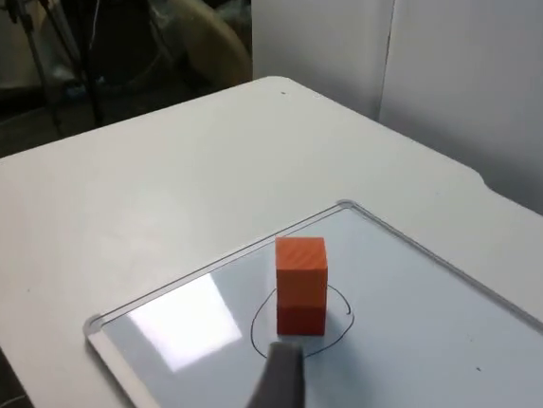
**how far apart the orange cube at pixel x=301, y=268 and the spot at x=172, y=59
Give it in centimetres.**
183

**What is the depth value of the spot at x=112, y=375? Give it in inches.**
22

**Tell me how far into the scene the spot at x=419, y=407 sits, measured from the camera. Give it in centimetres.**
53

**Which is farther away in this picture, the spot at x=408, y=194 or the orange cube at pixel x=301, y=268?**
spot at x=408, y=194

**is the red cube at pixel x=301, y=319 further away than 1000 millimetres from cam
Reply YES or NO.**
NO

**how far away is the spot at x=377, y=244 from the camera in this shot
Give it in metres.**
0.73

